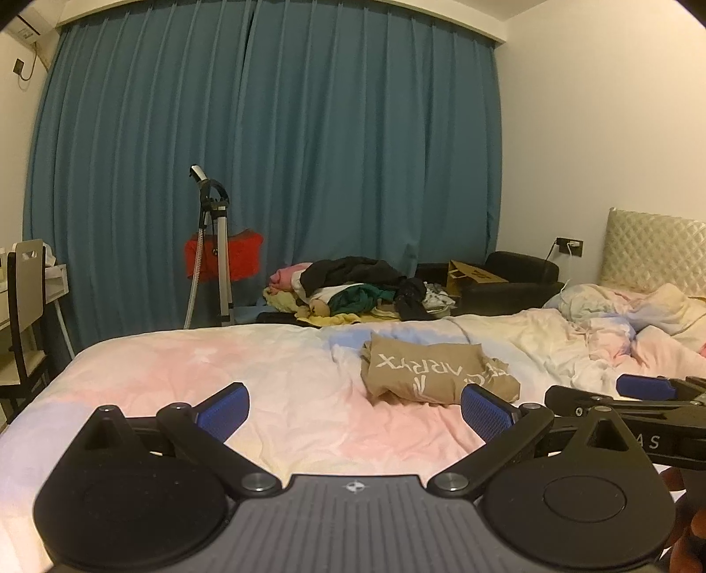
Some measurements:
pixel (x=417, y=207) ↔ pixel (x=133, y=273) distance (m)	1.77
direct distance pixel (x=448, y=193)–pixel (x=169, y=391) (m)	2.04
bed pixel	(x=177, y=379)
